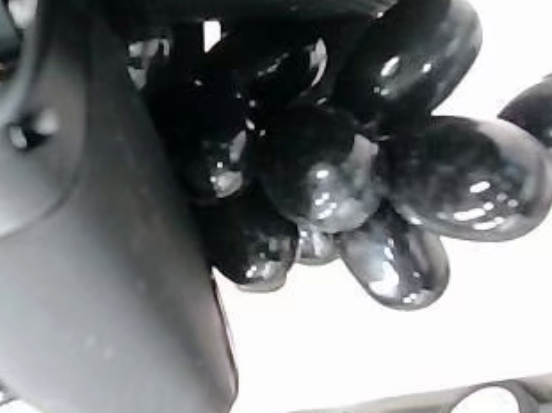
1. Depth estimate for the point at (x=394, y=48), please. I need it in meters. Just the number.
0.095
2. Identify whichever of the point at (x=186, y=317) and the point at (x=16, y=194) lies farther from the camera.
point at (x=186, y=317)
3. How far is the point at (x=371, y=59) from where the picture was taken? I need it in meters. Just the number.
0.097
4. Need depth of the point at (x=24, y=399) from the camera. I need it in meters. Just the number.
0.077
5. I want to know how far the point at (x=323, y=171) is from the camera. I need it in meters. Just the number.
0.091
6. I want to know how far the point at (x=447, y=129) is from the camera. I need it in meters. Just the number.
0.096
